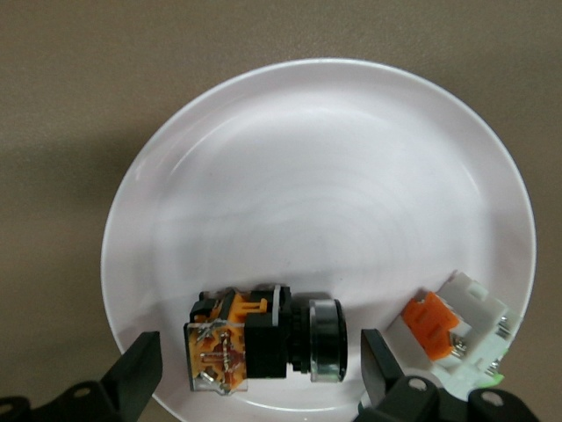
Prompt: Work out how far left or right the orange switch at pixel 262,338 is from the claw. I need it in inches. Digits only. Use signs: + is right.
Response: 0.1

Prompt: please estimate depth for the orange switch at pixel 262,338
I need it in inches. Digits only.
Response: 5.4

